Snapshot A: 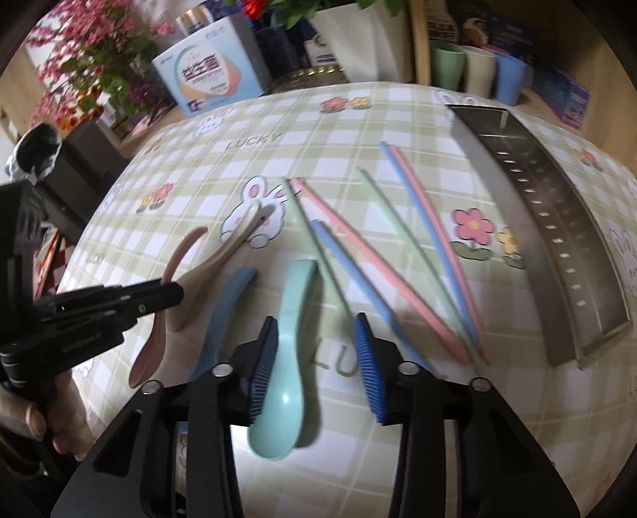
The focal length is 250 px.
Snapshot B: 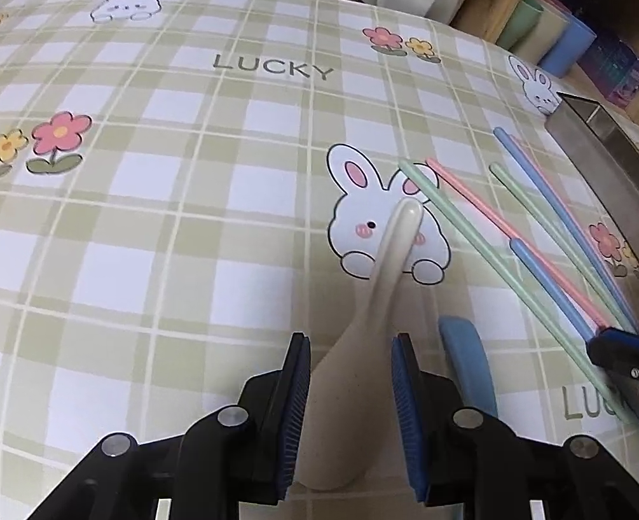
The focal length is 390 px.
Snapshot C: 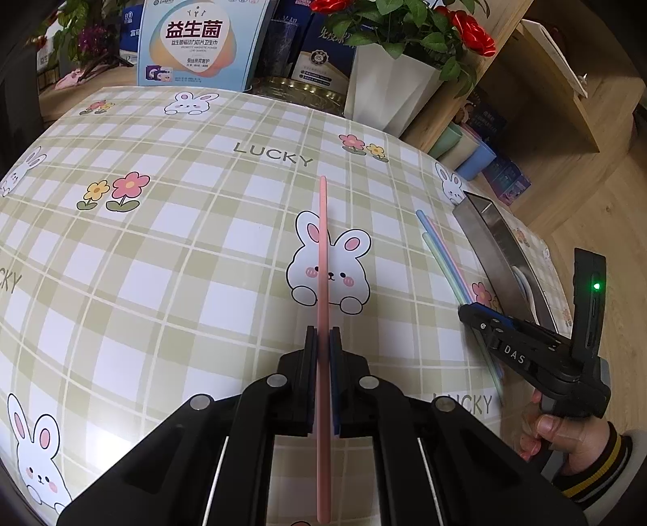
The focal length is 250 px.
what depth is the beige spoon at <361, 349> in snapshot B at 6.6 inches.
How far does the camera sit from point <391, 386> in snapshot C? 3.0 inches.
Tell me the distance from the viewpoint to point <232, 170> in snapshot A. 11.6 inches.
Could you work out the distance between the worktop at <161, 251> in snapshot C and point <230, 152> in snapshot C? 5.6 inches.
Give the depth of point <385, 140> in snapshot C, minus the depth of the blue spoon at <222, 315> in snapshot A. 7.8 inches.
